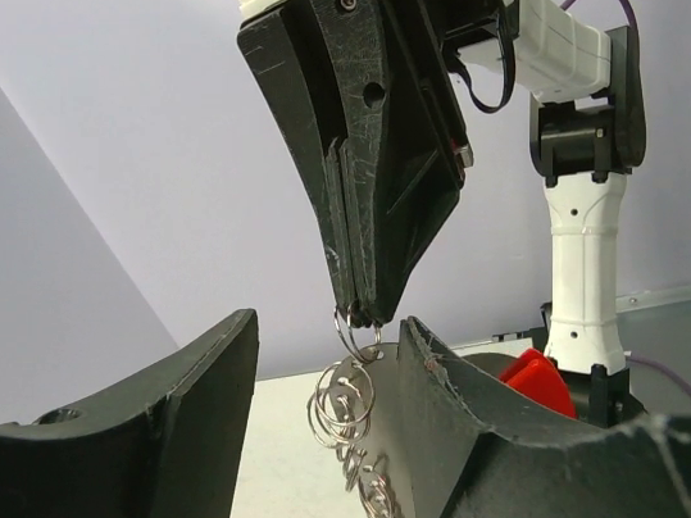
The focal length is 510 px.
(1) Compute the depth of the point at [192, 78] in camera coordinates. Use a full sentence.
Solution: The distance from the camera to the point at [192, 78] is 0.772m.
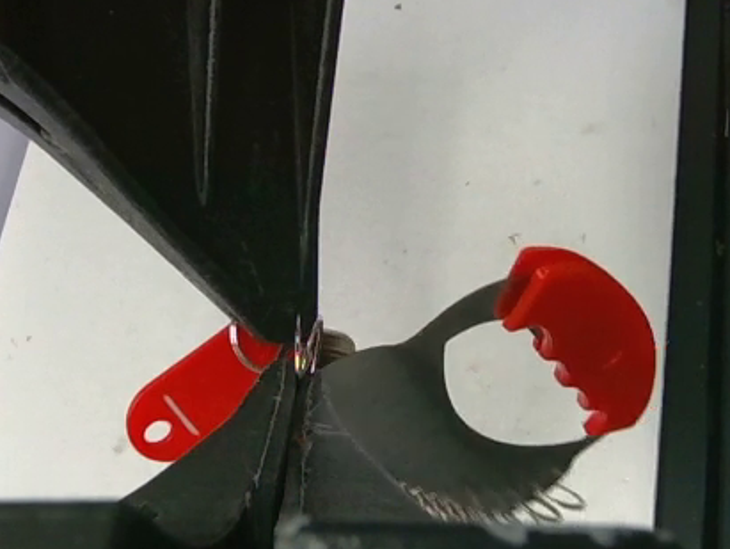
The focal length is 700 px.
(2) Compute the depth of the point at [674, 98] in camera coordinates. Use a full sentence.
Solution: The distance from the camera to the point at [674, 98] is 0.517m.
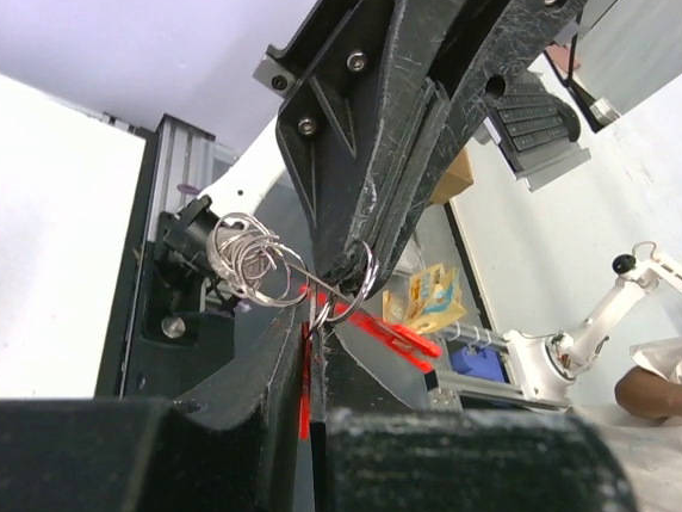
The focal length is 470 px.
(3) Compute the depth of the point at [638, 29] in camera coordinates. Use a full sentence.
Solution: The distance from the camera to the point at [638, 29] is 2.412m.
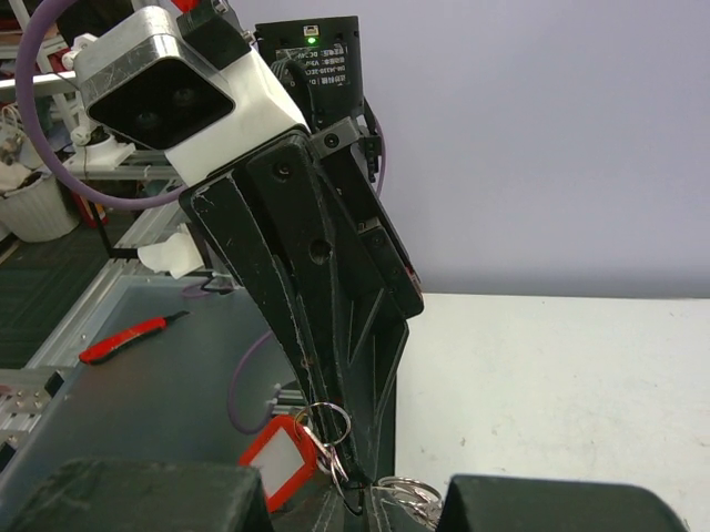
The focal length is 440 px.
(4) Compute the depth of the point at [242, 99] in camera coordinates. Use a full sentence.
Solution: The distance from the camera to the point at [242, 99] is 0.158m.
